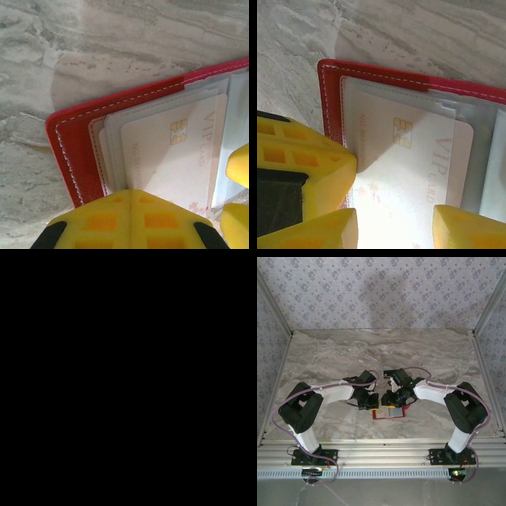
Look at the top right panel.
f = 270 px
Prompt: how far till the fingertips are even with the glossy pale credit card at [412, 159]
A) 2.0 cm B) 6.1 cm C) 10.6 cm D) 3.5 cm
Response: A) 2.0 cm

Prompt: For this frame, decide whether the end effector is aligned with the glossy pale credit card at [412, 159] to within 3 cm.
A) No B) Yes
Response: B) Yes

